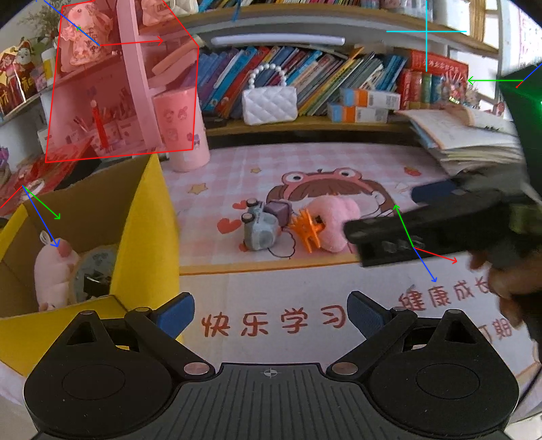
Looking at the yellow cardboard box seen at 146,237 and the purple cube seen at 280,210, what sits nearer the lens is the yellow cardboard box.
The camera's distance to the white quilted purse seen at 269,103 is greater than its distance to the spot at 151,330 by 441 mm.
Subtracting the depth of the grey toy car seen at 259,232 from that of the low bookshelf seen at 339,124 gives 265 mm.
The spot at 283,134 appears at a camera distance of 575 mm.
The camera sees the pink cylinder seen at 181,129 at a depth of 426 mm.
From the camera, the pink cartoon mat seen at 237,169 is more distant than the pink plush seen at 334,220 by 207 mm.
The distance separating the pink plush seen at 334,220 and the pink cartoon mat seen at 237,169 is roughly 268 mm.
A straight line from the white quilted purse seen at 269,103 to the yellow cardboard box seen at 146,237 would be 451 mm long.
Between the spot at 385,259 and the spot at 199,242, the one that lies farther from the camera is the spot at 199,242.
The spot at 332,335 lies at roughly 213 mm from the camera.
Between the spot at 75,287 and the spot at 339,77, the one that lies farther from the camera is the spot at 339,77.
